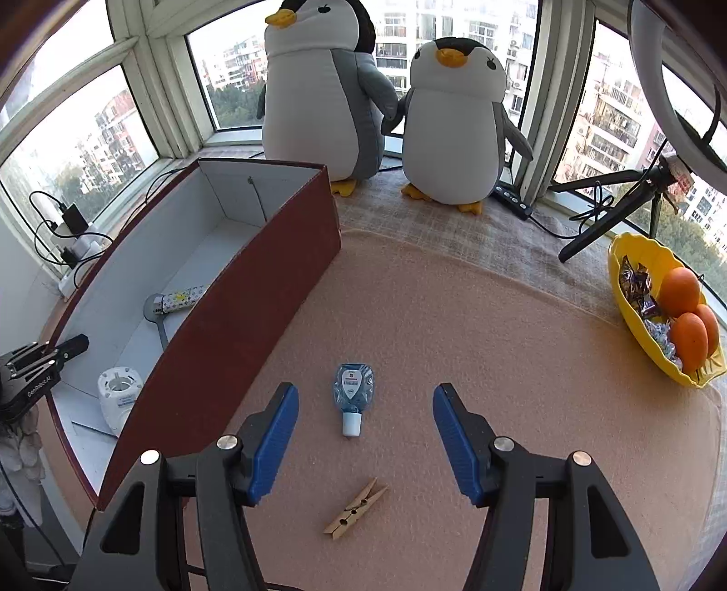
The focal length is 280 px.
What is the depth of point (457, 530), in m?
0.156
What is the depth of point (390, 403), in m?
0.211
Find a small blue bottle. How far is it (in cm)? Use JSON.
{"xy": [354, 378], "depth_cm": 20.5}
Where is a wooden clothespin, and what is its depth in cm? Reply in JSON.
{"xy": [362, 503], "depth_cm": 16.5}
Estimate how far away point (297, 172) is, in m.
0.218
